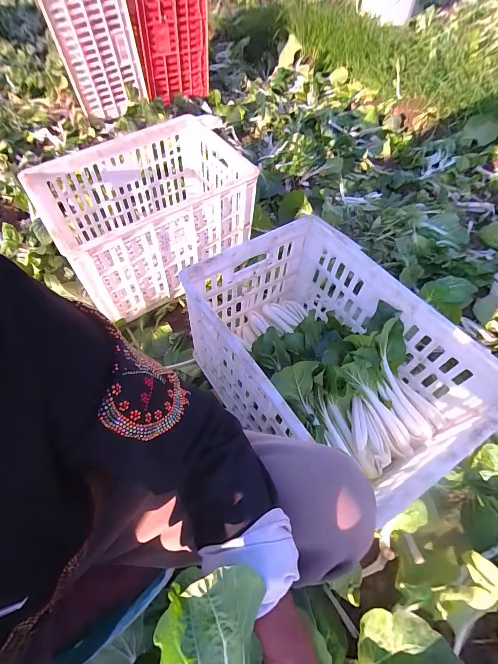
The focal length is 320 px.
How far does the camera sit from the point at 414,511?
569 millimetres

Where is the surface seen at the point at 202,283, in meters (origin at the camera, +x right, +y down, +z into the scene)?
(-0.098, -0.097, 0.636)

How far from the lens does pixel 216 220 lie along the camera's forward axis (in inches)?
31.55

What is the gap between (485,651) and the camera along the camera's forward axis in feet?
1.944

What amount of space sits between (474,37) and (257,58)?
1014 millimetres

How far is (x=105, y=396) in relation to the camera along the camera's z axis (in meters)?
0.191

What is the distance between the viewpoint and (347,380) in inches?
23.89

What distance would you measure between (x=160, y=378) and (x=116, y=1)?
4.961ft

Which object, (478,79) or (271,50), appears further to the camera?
(271,50)

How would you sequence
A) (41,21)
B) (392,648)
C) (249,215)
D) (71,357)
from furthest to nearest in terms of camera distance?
(41,21) → (249,215) → (392,648) → (71,357)

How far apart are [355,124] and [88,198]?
1254 millimetres

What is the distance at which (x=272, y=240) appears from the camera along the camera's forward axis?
67.3 cm

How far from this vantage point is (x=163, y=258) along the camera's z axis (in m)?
0.791

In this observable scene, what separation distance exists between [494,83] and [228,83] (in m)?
1.243

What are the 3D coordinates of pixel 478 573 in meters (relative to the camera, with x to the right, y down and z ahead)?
(0.374, 0.402, 0.556)

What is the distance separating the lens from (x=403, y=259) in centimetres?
101.6

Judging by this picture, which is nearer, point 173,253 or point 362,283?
point 362,283

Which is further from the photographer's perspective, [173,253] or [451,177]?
[451,177]

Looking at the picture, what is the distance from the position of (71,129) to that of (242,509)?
1627mm

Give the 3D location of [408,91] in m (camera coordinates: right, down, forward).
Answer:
(0.707, -1.090, 1.548)

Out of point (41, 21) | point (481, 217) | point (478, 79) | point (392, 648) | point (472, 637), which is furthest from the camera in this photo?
point (41, 21)

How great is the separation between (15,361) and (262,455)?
0.805 feet

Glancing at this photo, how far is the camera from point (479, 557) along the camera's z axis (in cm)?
55.7
